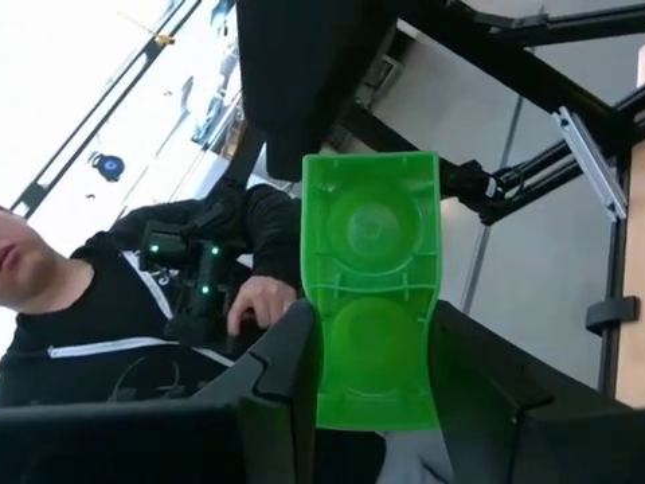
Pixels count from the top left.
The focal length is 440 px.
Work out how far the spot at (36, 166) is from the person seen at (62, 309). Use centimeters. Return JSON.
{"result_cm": 219.7}
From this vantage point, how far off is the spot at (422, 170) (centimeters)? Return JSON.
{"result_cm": 10.2}
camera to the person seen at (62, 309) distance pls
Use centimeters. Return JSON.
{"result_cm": 63.0}
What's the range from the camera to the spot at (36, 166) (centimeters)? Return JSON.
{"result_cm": 240.4}
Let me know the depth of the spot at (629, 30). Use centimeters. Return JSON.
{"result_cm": 42.0}
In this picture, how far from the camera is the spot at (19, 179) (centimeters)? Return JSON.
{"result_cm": 234.3}
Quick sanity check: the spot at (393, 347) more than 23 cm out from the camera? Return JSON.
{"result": false}
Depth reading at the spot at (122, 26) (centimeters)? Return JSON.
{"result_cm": 272.8}
